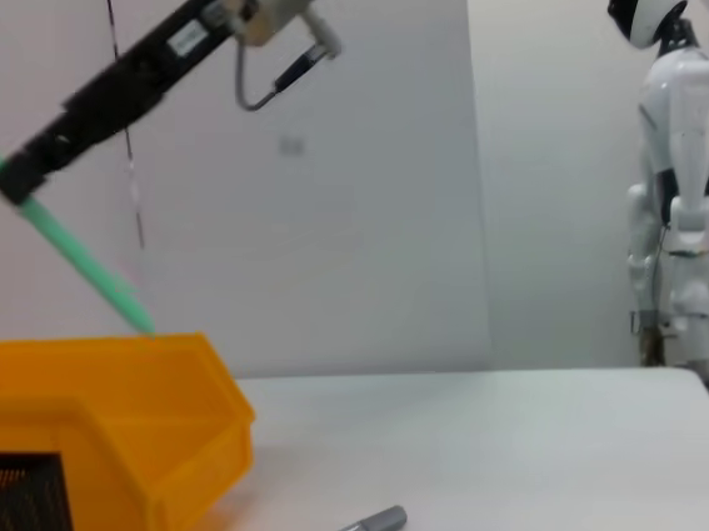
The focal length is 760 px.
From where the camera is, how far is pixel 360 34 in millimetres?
805

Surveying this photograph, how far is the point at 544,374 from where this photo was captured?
0.770m

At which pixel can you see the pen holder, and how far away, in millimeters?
[5,509], 310 millimeters

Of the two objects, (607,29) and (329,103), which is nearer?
(329,103)

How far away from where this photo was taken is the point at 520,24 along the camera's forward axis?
7.736 ft

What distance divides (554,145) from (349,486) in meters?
2.009

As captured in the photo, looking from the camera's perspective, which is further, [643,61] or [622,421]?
[643,61]

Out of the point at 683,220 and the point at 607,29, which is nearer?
the point at 683,220

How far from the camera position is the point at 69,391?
1.835ft

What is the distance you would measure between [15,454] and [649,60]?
7.546 ft

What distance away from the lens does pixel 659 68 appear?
187.2 cm

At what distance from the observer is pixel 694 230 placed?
1.713 metres

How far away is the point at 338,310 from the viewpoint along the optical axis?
843mm

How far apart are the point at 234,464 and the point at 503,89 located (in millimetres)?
2084

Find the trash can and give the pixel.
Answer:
[105, 410]

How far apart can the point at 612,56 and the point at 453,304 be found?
176.8 centimetres

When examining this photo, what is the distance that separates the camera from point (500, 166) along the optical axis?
7.967ft

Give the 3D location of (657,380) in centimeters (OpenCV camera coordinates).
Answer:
(28.1, 10.7, 71.5)

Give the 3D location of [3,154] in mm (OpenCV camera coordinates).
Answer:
(-312, -99, 682)
